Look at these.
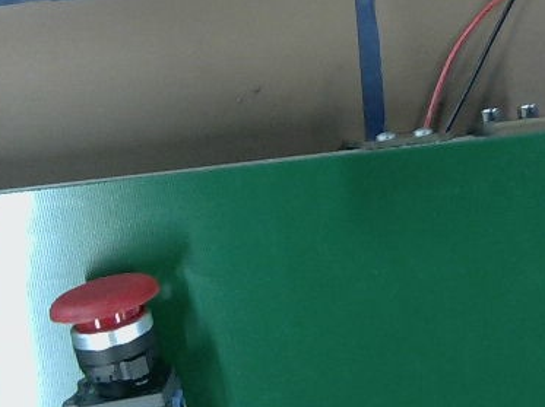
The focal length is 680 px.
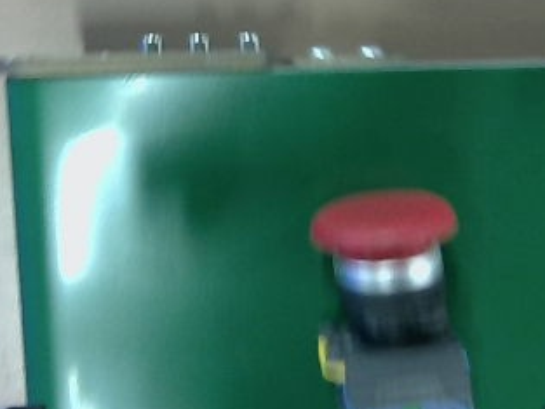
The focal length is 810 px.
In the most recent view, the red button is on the right.
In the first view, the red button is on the left.
